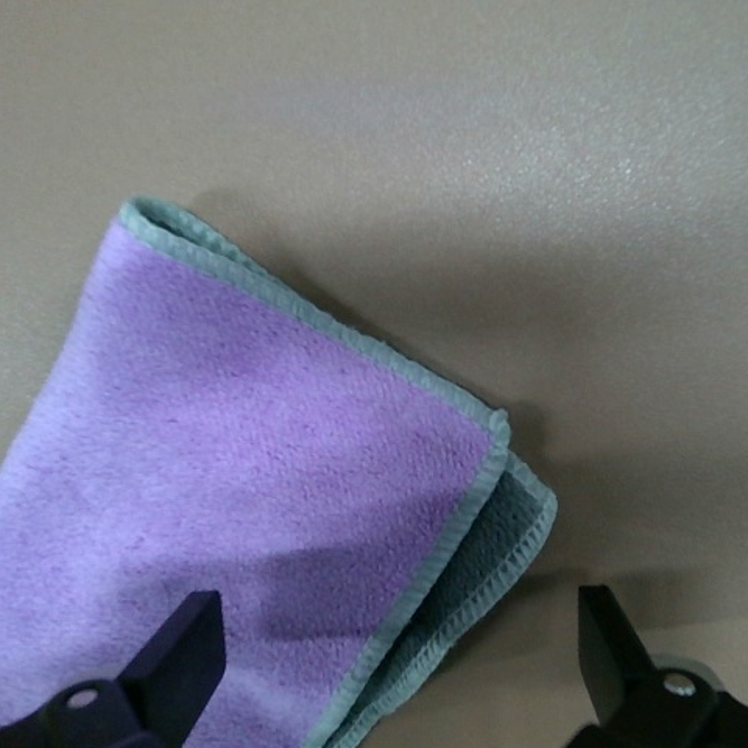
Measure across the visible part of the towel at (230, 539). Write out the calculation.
True size: about 12.7 cm
Opposite edges: (16, 436), (454, 647)
Size in pixels = sqrt((454 - 16)^2 + (647 - 436)^2) = 486 px
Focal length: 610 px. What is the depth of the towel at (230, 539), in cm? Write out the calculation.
Depth = focal length * true size / size in pixels = 610 * 12.7 / 486 = 15.9 cm
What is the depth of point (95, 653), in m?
0.17
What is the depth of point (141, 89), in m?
0.14
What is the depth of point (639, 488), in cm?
15.1
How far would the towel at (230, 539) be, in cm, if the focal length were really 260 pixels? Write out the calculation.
Depth = focal length * true size / size in pixels = 260 * 12.7 / 486 = 6.8 cm
